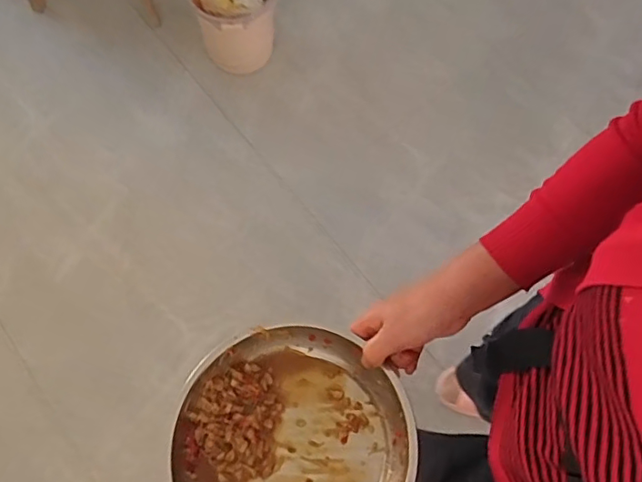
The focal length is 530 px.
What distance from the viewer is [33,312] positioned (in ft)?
4.18

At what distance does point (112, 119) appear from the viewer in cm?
142.2

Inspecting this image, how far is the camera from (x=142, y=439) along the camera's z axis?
4.025 ft

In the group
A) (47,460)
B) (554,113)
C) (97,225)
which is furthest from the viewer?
(554,113)

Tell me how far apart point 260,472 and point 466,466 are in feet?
0.96

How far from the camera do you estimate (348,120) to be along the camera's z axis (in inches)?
58.73

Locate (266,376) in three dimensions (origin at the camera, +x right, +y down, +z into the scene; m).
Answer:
(-0.057, 0.139, 0.557)

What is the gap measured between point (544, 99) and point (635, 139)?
127.4 centimetres

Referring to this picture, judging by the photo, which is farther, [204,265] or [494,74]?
[494,74]

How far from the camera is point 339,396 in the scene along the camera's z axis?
1.772 feet

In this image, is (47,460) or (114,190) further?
(114,190)

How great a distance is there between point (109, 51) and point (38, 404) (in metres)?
0.97

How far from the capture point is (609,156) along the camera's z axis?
0.42 metres

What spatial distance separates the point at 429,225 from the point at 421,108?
1.228 feet

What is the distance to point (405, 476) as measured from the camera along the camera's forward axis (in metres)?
0.47

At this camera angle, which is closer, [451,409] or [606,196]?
[606,196]

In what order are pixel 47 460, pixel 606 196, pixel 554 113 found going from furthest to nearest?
pixel 554 113 > pixel 47 460 > pixel 606 196

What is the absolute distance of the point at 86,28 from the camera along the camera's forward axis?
151.9 centimetres

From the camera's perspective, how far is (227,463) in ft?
1.68

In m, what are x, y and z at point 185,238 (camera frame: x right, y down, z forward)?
(-0.352, -0.009, 1.357)

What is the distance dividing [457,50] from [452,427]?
1.07 m

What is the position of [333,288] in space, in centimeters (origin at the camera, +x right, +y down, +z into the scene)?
(2.9, 11.5, 132.7)

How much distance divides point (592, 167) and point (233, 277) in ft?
3.35
